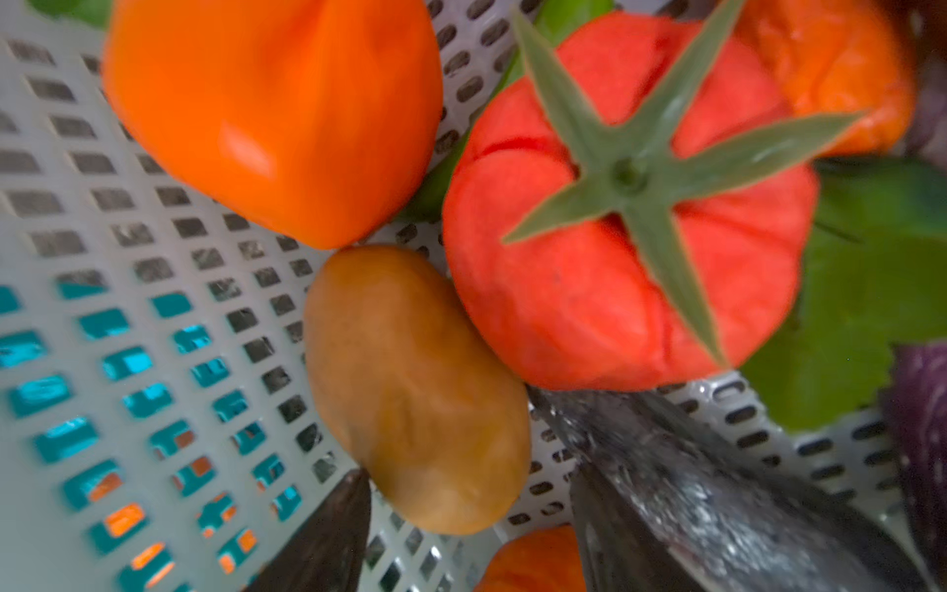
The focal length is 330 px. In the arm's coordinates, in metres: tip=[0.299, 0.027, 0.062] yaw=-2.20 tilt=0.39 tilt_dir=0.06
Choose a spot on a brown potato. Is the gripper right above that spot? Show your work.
Brown potato: at (415, 390)
Where the gripper would land: (469, 482)
Gap right in the picture ~ -0.009 m
Gap up in the picture ~ 0.032 m
Picture right, in the arm's axes = (cos(yaw), sin(yaw)) = (cos(-2.20), sin(-2.20)) = (-0.589, -0.808)
Picture up, in the arm's axes = (-sin(yaw), cos(yaw)) = (0.808, -0.589)
Move = gap right * picture right + gap up * picture up = -0.009 * (-0.589, -0.808) + 0.032 * (0.808, -0.589) = (0.031, -0.012) m
Goal = tip + move = (0.299, 0.027) + (0.031, -0.012) = (0.330, 0.015) m
Length of the move = sqrt(0.031**2 + (-0.012)**2) = 0.033 m
Lined up (within 0.02 m)? 0.033 >= 0.02, so no
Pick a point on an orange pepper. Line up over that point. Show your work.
Orange pepper: at (272, 117)
Where the gripper would land: (469, 482)
Gap right in the picture ~ -0.028 m
Gap up in the picture ~ 0.084 m
Picture right, in the arm's axes = (cos(yaw), sin(yaw)) = (cos(-2.20), sin(-2.20)) = (-0.589, -0.808)
Picture up, in the arm's axes = (-sin(yaw), cos(yaw)) = (0.808, -0.589)
Move = gap right * picture right + gap up * picture up = -0.028 * (-0.589, -0.808) + 0.084 * (0.808, -0.589) = (0.084, -0.027) m
Goal = tip + move = (0.299, 0.027) + (0.084, -0.027) = (0.383, 0.000) m
Length of the move = sqrt(0.084**2 + (-0.027)**2) = 0.088 m
Lined up before the move (within 0.02 m)? 0.088 >= 0.02, so no
